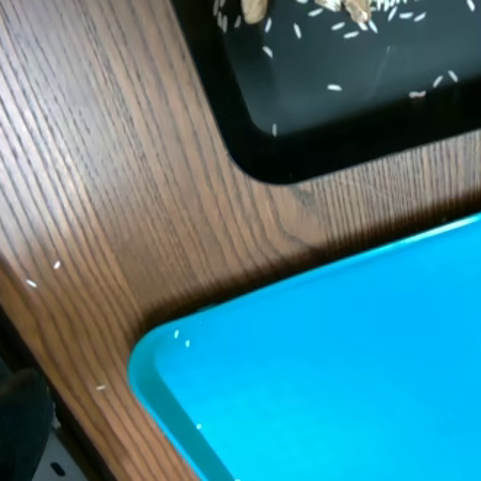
Ignoring sideways offset, the teal tray located at (322, 385) is ahead of the fingertips along the approach axis by 7.0 inches.
